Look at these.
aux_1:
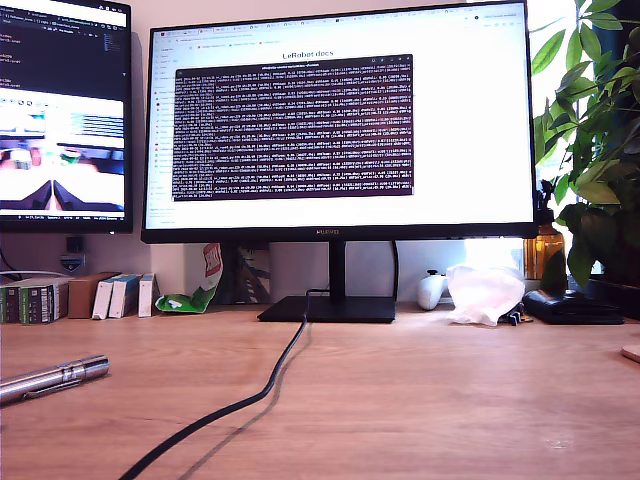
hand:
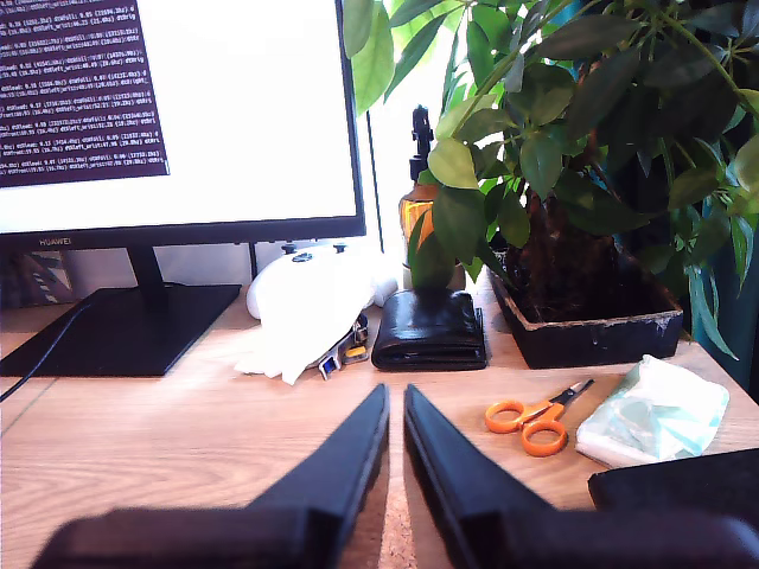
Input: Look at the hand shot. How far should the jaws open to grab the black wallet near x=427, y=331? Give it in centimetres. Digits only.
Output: 8.8
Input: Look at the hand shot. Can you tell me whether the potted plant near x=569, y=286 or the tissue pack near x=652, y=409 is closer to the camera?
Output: tissue pack
